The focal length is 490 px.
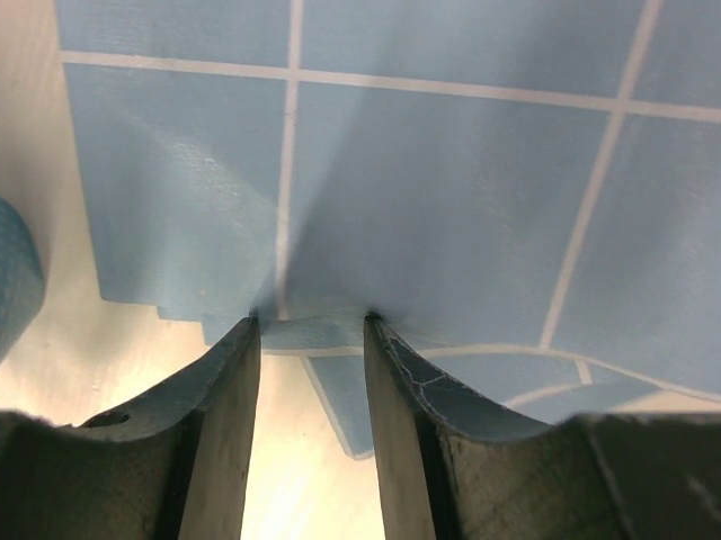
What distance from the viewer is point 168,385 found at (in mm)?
89

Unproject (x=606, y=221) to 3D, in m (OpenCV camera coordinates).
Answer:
(0.072, -0.014, 0.149)

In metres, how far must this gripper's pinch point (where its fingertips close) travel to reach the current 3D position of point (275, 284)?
0.018

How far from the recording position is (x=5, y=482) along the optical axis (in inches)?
1.22

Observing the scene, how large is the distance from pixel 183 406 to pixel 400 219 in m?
0.089

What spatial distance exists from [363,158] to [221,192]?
4.4 cm

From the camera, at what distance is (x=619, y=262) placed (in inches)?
6.00

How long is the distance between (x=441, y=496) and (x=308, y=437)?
12.3 cm

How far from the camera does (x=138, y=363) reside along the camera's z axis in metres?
0.165

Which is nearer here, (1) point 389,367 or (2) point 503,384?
(1) point 389,367

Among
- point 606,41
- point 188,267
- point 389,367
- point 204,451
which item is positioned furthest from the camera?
point 188,267

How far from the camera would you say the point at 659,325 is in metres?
0.158

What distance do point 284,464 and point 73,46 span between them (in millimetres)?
154

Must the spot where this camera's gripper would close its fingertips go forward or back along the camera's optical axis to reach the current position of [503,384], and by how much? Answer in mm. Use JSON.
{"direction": "forward", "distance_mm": 19}

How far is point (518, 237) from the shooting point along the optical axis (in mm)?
151

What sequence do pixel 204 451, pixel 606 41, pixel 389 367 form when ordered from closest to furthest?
pixel 204 451
pixel 389 367
pixel 606 41

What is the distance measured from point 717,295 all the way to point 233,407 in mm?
148

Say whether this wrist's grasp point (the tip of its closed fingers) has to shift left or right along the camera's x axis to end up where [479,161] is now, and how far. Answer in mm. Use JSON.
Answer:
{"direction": "right", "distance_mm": 49}

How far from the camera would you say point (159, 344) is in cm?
16.3

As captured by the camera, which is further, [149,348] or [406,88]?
[149,348]

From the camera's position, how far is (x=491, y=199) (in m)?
0.147

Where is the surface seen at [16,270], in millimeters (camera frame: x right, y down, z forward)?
(-101, 0, 134)

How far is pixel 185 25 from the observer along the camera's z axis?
0.426ft

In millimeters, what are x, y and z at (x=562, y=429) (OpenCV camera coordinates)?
(15, 12, 38)

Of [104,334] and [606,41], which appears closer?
[606,41]

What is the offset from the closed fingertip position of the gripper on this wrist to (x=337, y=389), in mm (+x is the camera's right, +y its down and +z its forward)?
(7, 24, 19)

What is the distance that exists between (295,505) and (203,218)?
0.117 metres
